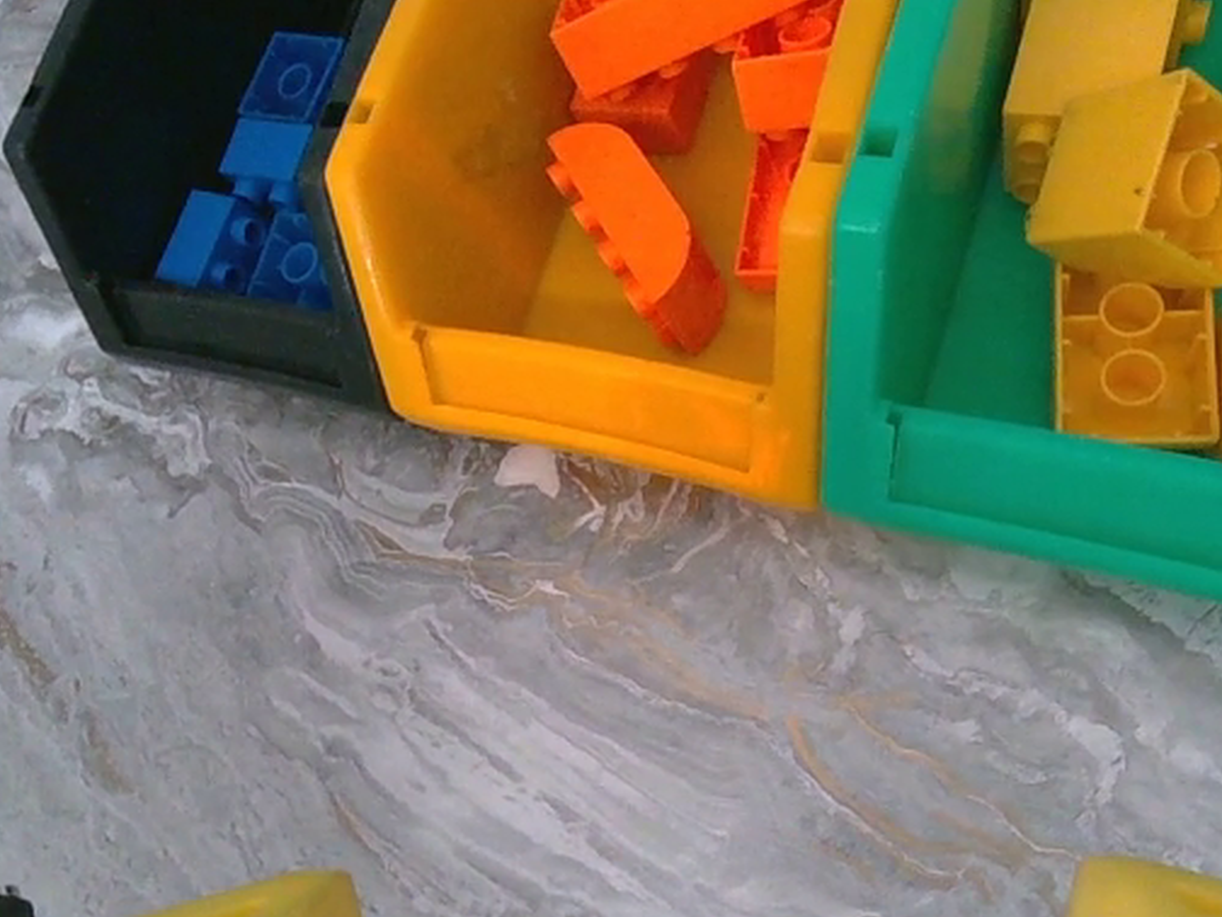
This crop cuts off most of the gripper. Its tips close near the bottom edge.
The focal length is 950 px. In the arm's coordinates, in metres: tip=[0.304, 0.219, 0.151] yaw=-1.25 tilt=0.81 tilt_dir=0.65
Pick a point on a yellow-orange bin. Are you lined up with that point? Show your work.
Yellow-orange bin: pixel (583, 382)
Spot straight below the gripper: (907, 878)
Gap right in the picture ~ -0.060 m
Gap up in the picture ~ 0.113 m
Picture right, in the arm's axes = (cos(yaw), sin(yaw)) = (cos(-1.25), sin(-1.25)) = (0.315, -0.949)
Picture up, in the arm's axes = (-sin(yaw), cos(yaw)) = (0.949, 0.315)
Move = gap right * picture right + gap up * picture up = -0.060 * (0.315, -0.949) + 0.113 * (0.949, 0.315) = (0.088, 0.093) m
Goal = tip + move = (0.304, 0.219) + (0.088, 0.093) = (0.392, 0.312) m
Length of the move = sqrt(0.088**2 + 0.093**2) = 0.128 m
Lined up (within 0.02 m)? 0.128 >= 0.02, so no
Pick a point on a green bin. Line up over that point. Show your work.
Green bin: pixel (1089, 488)
Spot straight below the gripper: (907, 878)
Gap right in the picture ~ 0.047 m
Gap up in the picture ~ 0.071 m
Picture right, in the arm's axes = (cos(yaw), sin(yaw)) = (cos(-1.25), sin(-1.25)) = (0.315, -0.949)
Picture up, in the arm's axes = (-sin(yaw), cos(yaw)) = (0.949, 0.315)
Move = gap right * picture right + gap up * picture up = 0.047 * (0.315, -0.949) + 0.071 * (0.949, 0.315) = (0.082, -0.022) m
Goal = tip + move = (0.304, 0.219) + (0.082, -0.022) = (0.386, 0.197) m
Length of the move = sqrt(0.082**2 + (-0.022)**2) = 0.085 m
Already lined up (within 0.02 m)? 0.085 >= 0.02, so no
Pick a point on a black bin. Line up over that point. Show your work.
Black bin: pixel (195, 333)
Spot straight below the gripper: (907, 878)
Gap right in the picture ~ -0.189 m
Gap up in the picture ~ 0.157 m
Picture right, in the arm's axes = (cos(yaw), sin(yaw)) = (cos(-1.25), sin(-1.25)) = (0.315, -0.949)
Picture up, in the arm's axes = (-sin(yaw), cos(yaw)) = (0.949, 0.315)
Move = gap right * picture right + gap up * picture up = -0.189 * (0.315, -0.949) + 0.157 * (0.949, 0.315) = (0.089, 0.229) m
Goal = tip + move = (0.304, 0.219) + (0.089, 0.229) = (0.393, 0.448) m
Length of the move = sqrt(0.089**2 + 0.229**2) = 0.246 m
Already lined up (within 0.02 m)? 0.246 >= 0.02, so no
